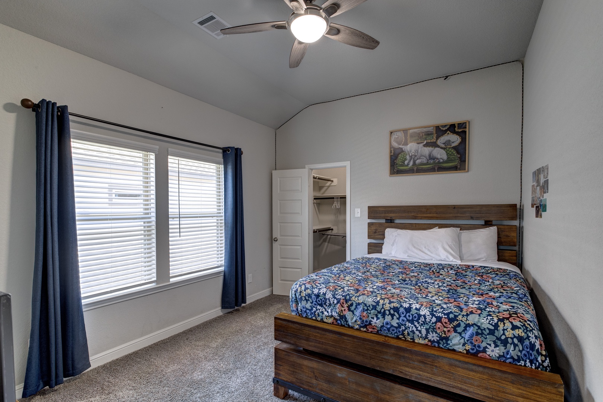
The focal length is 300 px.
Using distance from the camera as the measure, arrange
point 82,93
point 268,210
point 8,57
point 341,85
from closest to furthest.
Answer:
point 8,57, point 82,93, point 341,85, point 268,210

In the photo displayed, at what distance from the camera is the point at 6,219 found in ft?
6.82

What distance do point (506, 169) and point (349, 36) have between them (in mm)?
2307

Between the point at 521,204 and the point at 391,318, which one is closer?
the point at 391,318

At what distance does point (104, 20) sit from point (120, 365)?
9.08ft

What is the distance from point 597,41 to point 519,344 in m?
1.34

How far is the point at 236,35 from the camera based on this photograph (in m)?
2.66

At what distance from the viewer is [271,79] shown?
3.56 meters

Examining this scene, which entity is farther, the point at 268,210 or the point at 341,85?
the point at 268,210

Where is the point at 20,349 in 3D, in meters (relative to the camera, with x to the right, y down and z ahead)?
(-1.97, 1.04, 2.10)

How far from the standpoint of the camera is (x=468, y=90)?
3.40m

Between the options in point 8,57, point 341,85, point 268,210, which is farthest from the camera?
point 268,210

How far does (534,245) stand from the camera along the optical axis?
7.98 ft

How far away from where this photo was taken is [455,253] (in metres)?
2.98

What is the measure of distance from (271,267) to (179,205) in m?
1.87

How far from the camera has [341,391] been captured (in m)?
1.87

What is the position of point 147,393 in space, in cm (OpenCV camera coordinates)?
(-110, 138, 214)

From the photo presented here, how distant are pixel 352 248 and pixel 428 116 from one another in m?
1.94

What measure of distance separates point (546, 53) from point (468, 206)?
1668 mm

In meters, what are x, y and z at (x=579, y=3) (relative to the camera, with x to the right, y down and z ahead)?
(1.27, -0.90, 1.37)

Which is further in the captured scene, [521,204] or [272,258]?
[272,258]

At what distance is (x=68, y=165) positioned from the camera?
2262mm

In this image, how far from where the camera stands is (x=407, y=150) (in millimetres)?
3734
